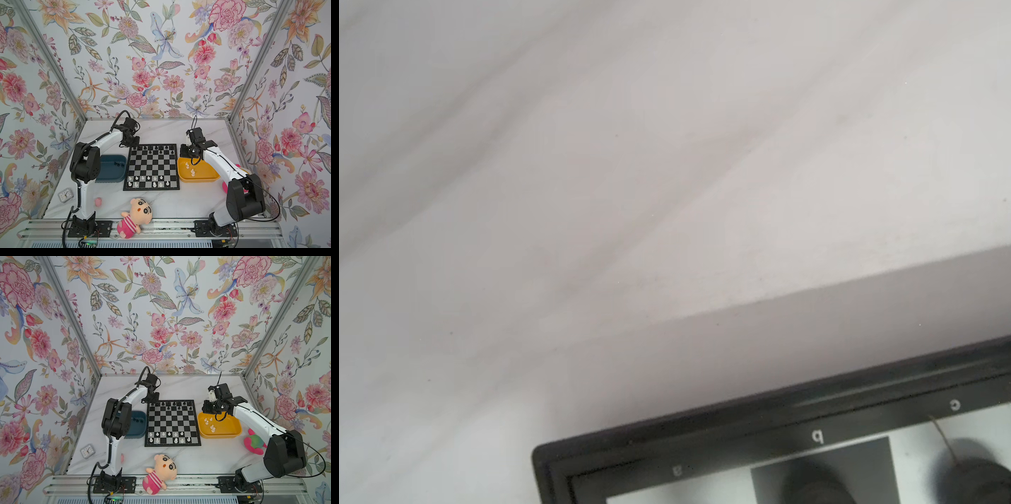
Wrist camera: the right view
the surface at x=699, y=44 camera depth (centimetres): 13
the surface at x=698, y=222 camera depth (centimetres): 13
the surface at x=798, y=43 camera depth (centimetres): 13
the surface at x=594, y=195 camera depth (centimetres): 14
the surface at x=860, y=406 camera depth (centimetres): 11
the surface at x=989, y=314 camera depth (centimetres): 13
